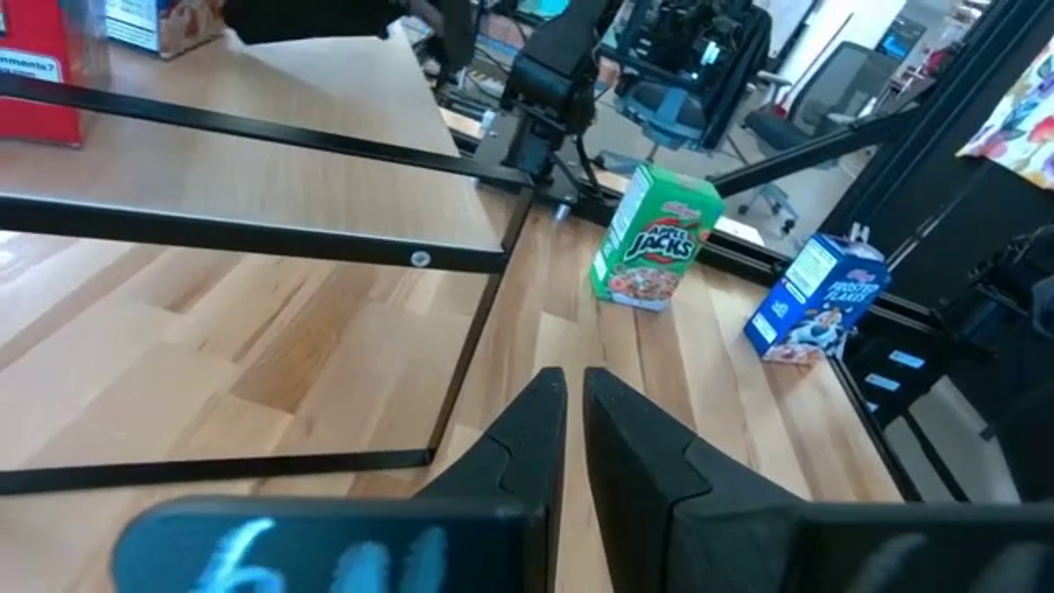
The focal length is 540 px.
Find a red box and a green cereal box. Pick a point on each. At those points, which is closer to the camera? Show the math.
Red box: pixel (53, 38), depth: about 15.8 cm
Green cereal box: pixel (671, 206), depth: about 45.5 cm
Compare the depths: 15.8 < 45.5
Closer: red box
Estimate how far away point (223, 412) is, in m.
0.284
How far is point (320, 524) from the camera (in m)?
0.035
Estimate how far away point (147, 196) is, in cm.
17.1
